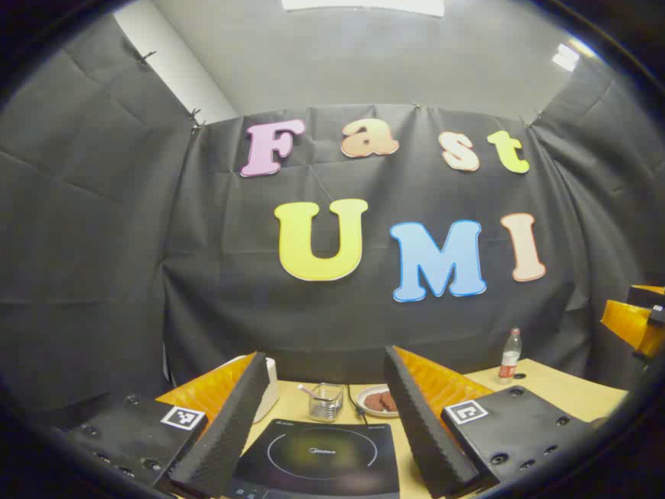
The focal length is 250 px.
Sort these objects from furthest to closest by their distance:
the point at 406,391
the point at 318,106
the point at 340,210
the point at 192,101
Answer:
the point at 192,101
the point at 318,106
the point at 340,210
the point at 406,391

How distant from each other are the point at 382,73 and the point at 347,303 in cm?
220.4

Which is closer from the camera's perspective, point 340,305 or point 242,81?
point 340,305

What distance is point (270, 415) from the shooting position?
545mm

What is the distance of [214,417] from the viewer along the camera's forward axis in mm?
67

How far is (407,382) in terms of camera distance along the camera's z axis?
0.101 metres

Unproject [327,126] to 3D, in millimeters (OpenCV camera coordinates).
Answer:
(-18, -689, 1068)

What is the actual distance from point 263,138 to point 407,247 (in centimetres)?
90.6

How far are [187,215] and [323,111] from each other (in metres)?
0.912

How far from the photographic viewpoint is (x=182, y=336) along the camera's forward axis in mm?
838

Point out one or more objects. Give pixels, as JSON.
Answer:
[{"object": "black induction cooktop", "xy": [318, 464]}]

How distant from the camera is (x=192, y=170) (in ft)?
3.315

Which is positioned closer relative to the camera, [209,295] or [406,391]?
[406,391]

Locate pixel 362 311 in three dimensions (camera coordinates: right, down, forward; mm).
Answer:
(110, 254, 855)

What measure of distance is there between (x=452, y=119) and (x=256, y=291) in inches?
54.17

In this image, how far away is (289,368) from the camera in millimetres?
820

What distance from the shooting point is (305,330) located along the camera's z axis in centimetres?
85.1

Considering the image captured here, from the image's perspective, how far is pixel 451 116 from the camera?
1.038 meters
